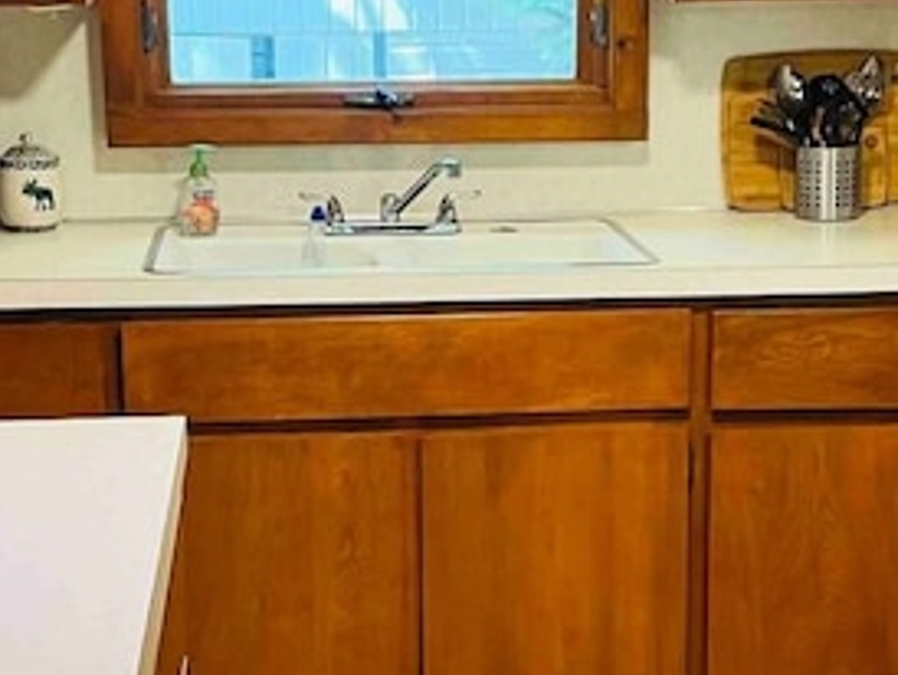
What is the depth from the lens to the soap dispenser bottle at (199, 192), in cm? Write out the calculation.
Edges: (196, 147), (196, 236)
Physical size across the line of sight: about 16.5 cm
Size in pixels = 236 - 147 = 89 px
Focal length: about 1950 px
Depth = focal length * physical size / size in pixels = 1950 * 16.5 / 89 = 361.5 cm
